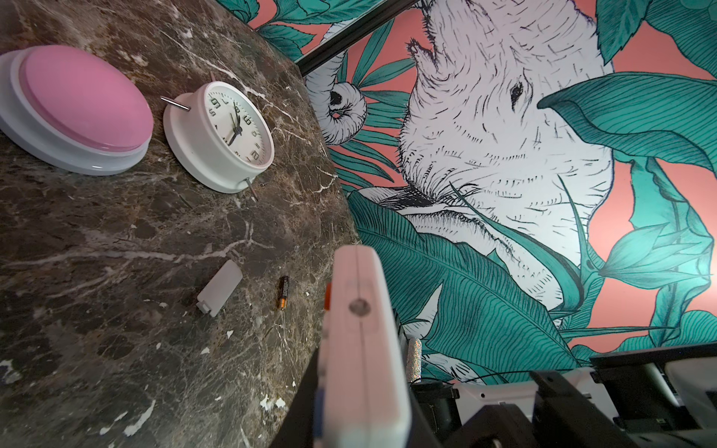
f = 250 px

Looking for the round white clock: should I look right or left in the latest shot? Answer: left
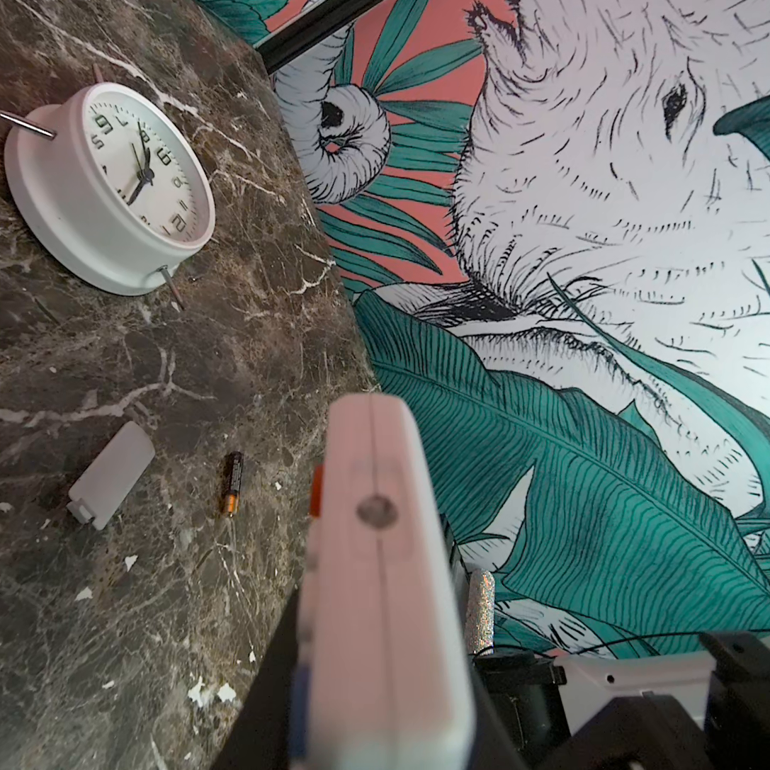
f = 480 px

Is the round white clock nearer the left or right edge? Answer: left
